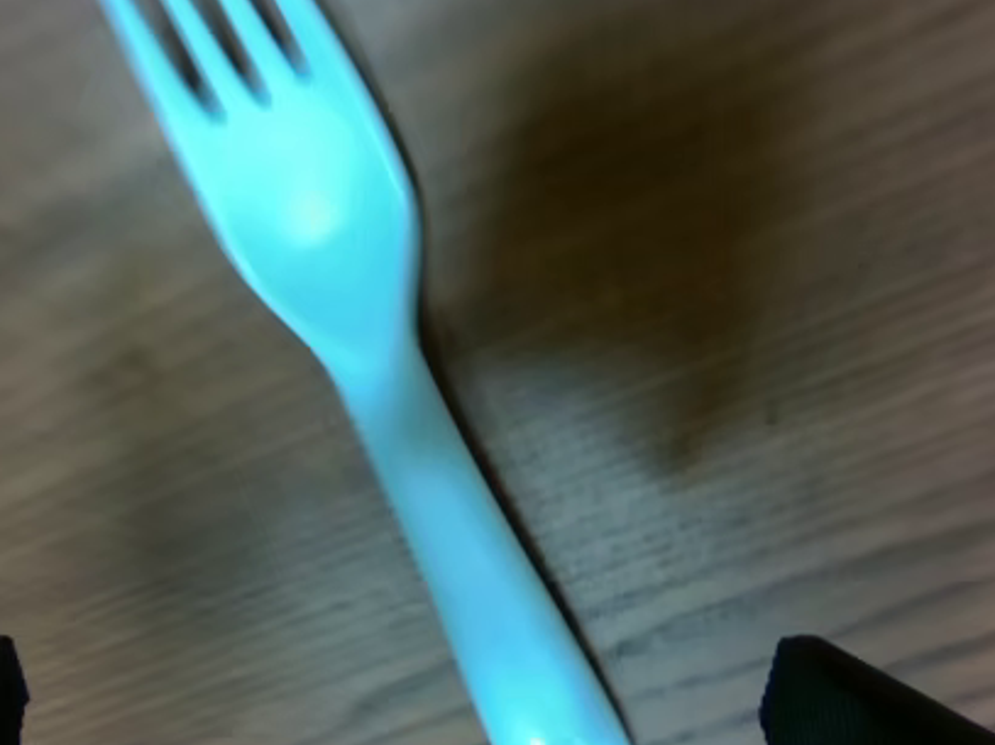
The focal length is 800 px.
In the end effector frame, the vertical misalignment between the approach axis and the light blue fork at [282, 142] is 2 inches up.
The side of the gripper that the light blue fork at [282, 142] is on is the left.
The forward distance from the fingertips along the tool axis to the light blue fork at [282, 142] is 1 inch.
